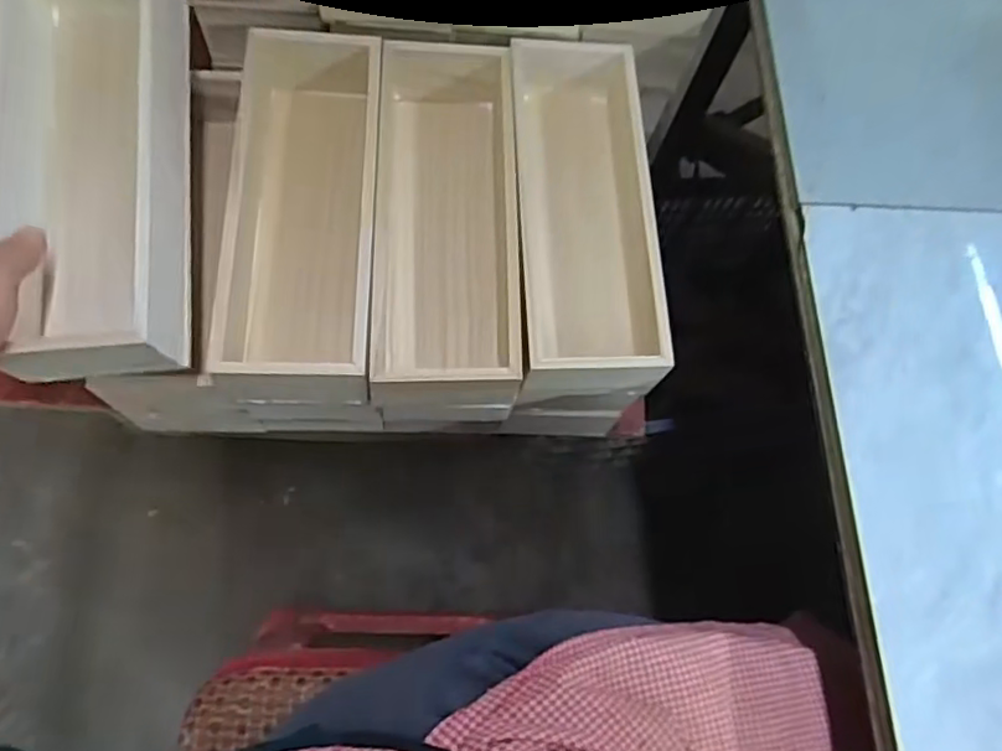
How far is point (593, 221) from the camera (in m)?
0.529
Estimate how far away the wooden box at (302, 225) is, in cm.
53.8
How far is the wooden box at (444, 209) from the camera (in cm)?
55.4
